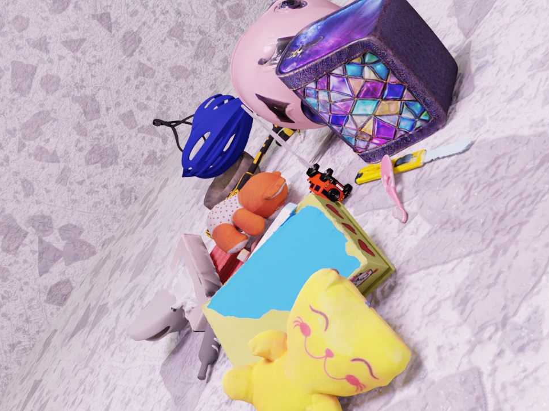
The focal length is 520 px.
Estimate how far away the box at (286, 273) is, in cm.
64.8
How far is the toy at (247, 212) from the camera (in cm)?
98.5
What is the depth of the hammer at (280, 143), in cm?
113.3
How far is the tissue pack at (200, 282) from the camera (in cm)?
97.7
